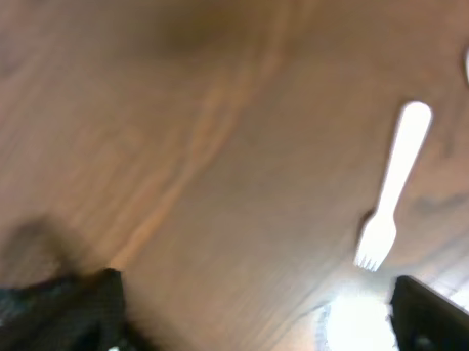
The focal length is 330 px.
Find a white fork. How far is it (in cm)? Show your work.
Location: (379, 228)
Endpoints: (367, 268), (421, 102)
Size in the image = √((421 - 367)² + (268 - 102)²) = 175 px
Physical size ≈ 15.9 cm
Depth = focal length × physical size / size in the image = 330 × 15.9 / 175 = 30.0 cm
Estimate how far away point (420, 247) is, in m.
0.30
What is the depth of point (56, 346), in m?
0.07
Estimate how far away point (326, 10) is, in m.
0.31
